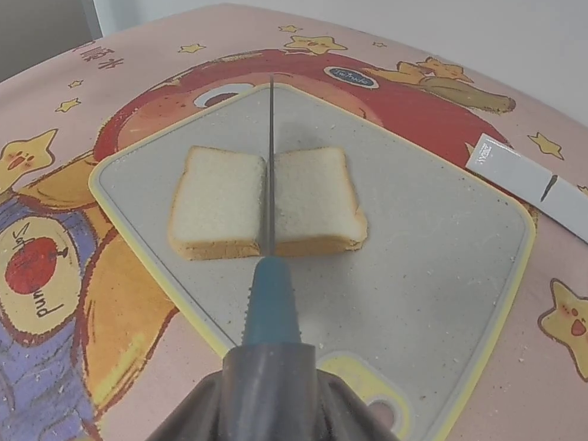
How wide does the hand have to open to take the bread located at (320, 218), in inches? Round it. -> 2 inches.
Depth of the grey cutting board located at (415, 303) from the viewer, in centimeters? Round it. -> 14 centimeters.
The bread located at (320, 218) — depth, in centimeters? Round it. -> 16 centimeters.
